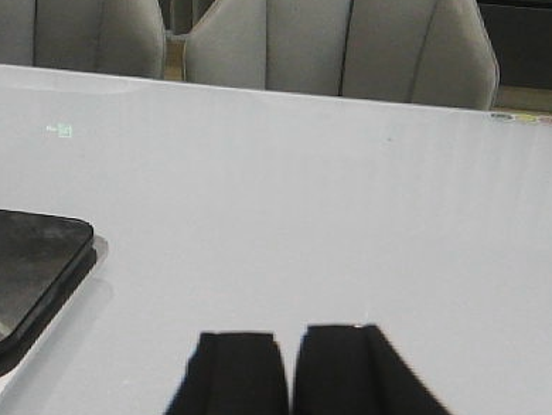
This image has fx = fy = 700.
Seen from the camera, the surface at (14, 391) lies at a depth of thirty-seven centimetres.
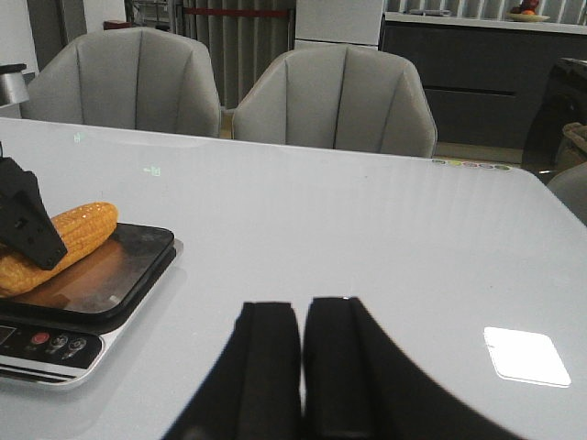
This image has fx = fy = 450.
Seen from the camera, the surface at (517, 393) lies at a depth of thirty-five centimetres.
